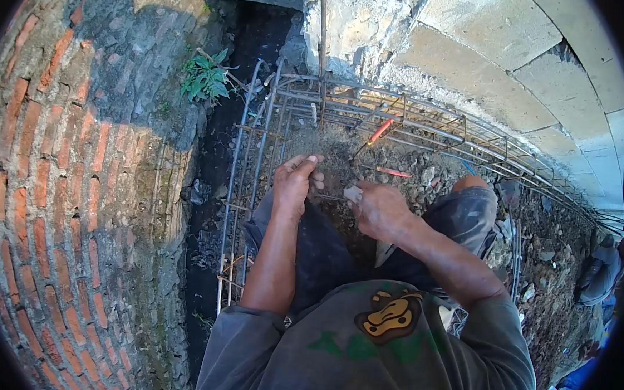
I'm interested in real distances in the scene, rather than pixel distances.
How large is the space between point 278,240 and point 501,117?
734mm

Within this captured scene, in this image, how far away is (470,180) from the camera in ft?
1.186

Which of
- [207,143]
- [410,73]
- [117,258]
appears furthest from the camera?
[207,143]

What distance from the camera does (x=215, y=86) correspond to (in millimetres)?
715

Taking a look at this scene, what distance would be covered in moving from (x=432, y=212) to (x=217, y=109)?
3.436ft

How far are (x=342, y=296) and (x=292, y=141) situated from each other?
51.5cm

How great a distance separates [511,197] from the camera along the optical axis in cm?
69.2

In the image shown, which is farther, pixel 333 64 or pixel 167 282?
pixel 167 282

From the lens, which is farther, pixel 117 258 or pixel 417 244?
pixel 117 258

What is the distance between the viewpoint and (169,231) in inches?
29.66

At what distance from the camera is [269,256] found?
34.7 centimetres

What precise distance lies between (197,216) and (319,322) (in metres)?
0.884

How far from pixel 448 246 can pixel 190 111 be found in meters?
0.942

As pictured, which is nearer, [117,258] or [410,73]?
[410,73]

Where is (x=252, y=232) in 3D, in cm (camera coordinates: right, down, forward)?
(-12.0, 7.7, 43.7)

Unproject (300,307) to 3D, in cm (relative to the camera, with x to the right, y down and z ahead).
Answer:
(-2.2, 22.9, 40.5)

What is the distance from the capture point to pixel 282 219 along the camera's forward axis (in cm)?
34.6

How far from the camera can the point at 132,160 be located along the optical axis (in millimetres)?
572

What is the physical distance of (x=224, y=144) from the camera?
95.9cm

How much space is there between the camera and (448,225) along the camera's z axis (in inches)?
14.76

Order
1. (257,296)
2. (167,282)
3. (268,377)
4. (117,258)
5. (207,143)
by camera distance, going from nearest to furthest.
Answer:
(268,377), (257,296), (117,258), (167,282), (207,143)

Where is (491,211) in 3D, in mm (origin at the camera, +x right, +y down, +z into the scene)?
(360, 37, 333)

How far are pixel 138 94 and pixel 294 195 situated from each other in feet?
2.167
